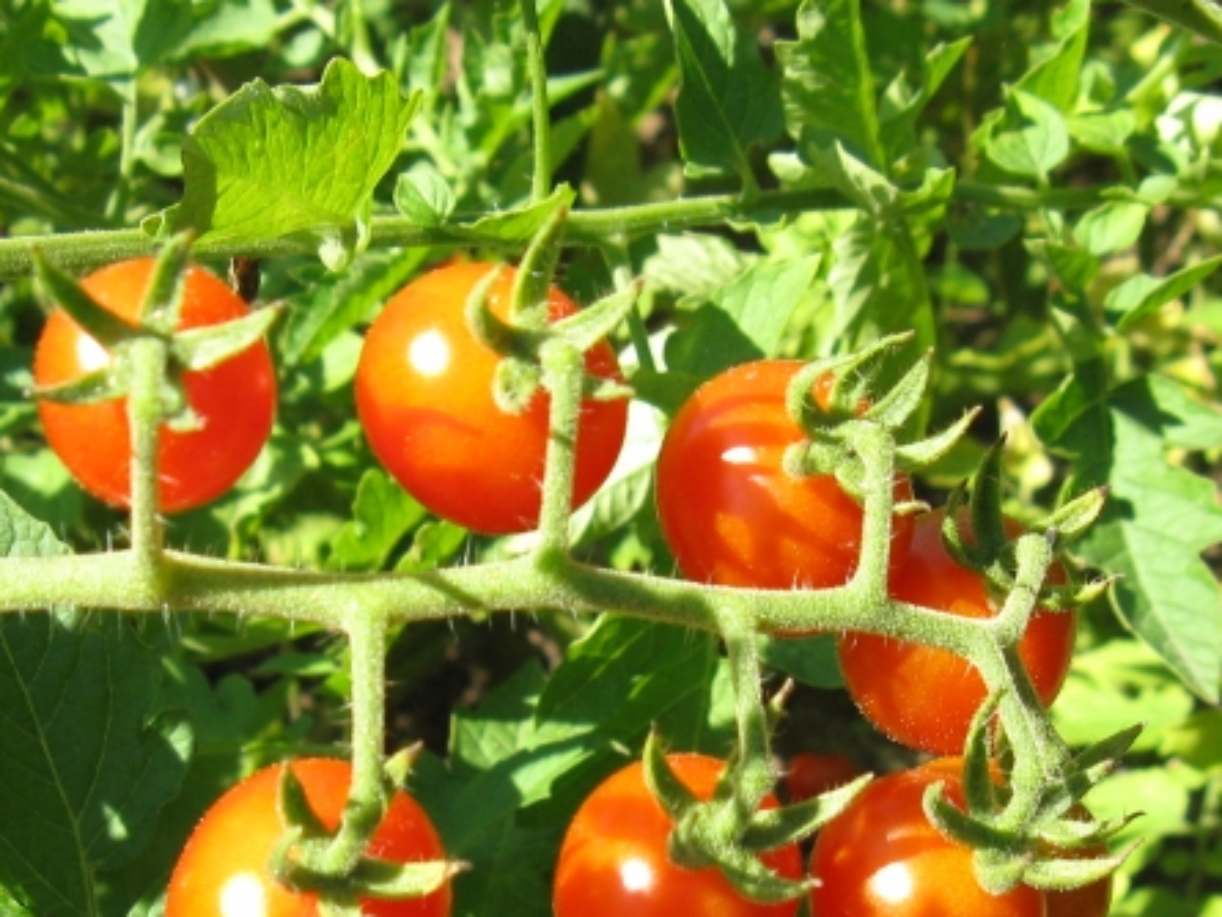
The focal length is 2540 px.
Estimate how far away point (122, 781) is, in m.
0.269
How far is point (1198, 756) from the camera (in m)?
0.379
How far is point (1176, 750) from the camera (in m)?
0.382
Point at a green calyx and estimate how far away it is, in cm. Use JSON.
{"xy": [149, 341], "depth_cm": 20.8}
